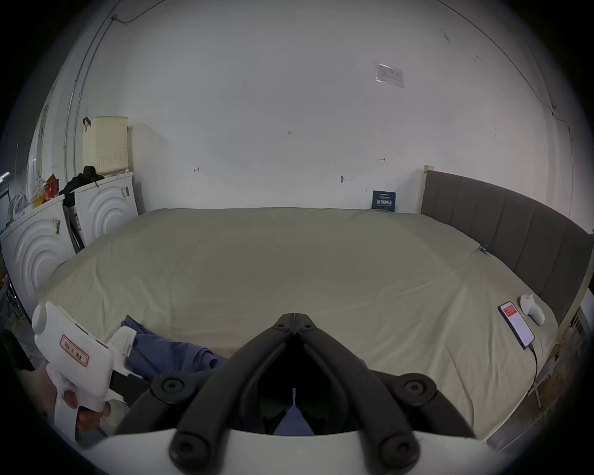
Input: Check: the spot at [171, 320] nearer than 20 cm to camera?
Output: No.
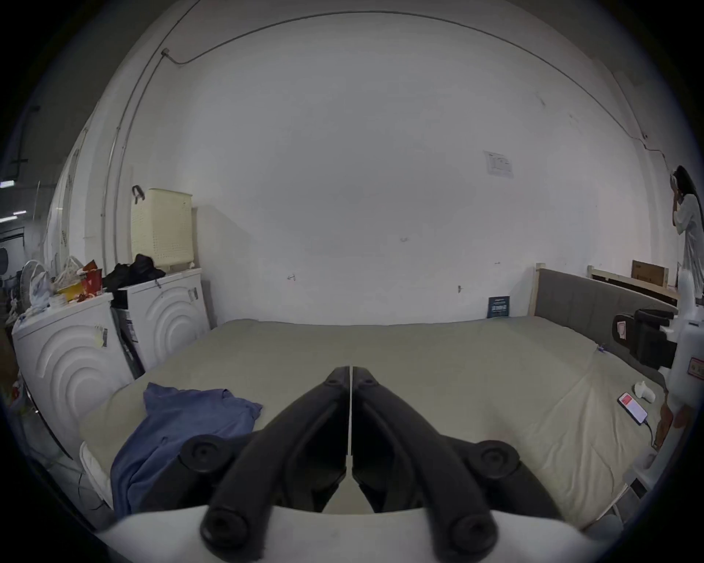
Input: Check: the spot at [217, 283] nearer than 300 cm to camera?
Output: Yes.
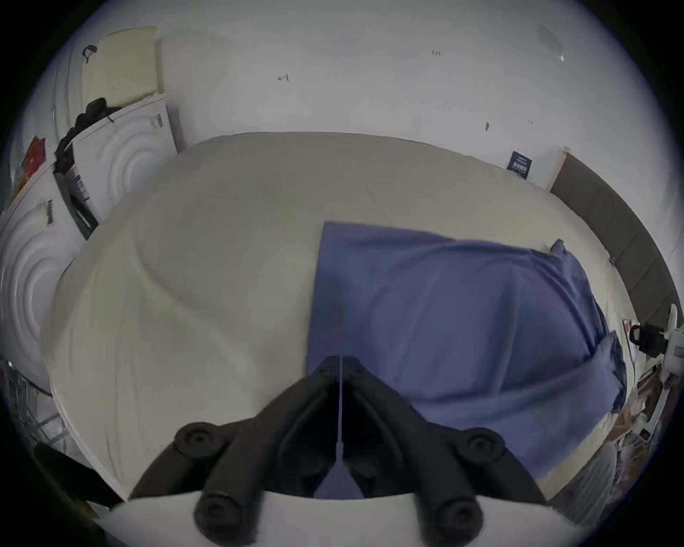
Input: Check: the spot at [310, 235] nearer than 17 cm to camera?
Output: No.
